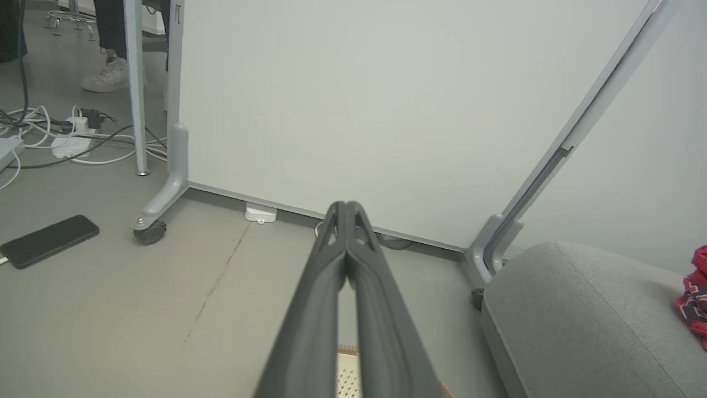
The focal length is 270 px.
**Of the two, the surface at column 82, row 360 and the surface at column 284, row 269, which is closest to the camera? Use a full sentence.**
In the depth comparison of the surface at column 82, row 360 and the surface at column 284, row 269, the closer one is the surface at column 82, row 360.

**Depth of the surface at column 388, row 173 from the viewer? (in centimetres) Use a full sentence.**
In this image, the depth of the surface at column 388, row 173 is roughly 77.6 centimeters.

**Between the surface at column 133, row 77 and the surface at column 161, row 126, which is at greater depth? Use a full sentence.**
Between the surface at column 133, row 77 and the surface at column 161, row 126, the one lying at greater depth is the surface at column 161, row 126.

**What is the direct line distance between the surface at column 284, row 269 and the surface at column 480, row 54? (in centimetres) Use a full sentence.**
The straight-line distance between the surface at column 284, row 269 and the surface at column 480, row 54 is 72.1 centimeters.

**What distance is the surface at column 480, row 54 from the camera at? (in centimetres) Use a full sentence.**
The range from the camera to the surface at column 480, row 54 is 61.8 centimeters.

**What distance separates the surface at column 122, row 212 from the camera? (in centimetres) Use a full sentence.**
The z-distance from the camera to the surface at column 122, row 212 is 70.5 centimeters.

**For the log: distance between the surface at column 388, row 173 and the surface at column 122, row 212? (in centimetres) Use a full sentence.**
The 3D distance between the surface at column 388, row 173 and the surface at column 122, row 212 comes to 73.2 centimeters.

